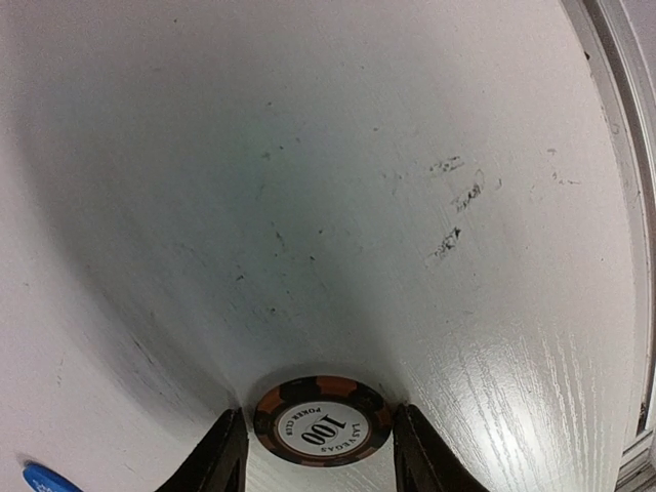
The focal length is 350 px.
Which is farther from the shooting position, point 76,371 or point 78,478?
point 78,478

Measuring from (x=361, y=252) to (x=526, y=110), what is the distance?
0.047 m

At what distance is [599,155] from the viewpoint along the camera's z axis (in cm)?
6.3

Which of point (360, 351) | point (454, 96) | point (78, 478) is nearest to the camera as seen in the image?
point (454, 96)

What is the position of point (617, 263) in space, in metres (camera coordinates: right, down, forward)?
(0.083, 0.005, 0.074)

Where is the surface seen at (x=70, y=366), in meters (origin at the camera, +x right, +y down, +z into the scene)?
(-0.080, 0.038, 0.089)

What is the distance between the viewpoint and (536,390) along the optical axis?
0.090 m

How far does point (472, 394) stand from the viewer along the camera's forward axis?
0.089 meters

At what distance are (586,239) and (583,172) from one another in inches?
0.69

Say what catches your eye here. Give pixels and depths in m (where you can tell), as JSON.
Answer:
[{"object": "blue button", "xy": [46, 478]}, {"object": "orange-and-black chip", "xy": [323, 420], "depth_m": 0.089}]

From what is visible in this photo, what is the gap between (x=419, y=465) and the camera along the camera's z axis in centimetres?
6.7

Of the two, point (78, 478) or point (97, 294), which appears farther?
point (78, 478)

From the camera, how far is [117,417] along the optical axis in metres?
0.097

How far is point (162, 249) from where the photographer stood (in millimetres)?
73

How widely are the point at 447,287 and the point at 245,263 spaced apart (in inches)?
1.78

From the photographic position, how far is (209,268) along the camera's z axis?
7.5 centimetres

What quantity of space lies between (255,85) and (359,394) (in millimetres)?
76

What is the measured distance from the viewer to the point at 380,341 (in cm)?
8.2
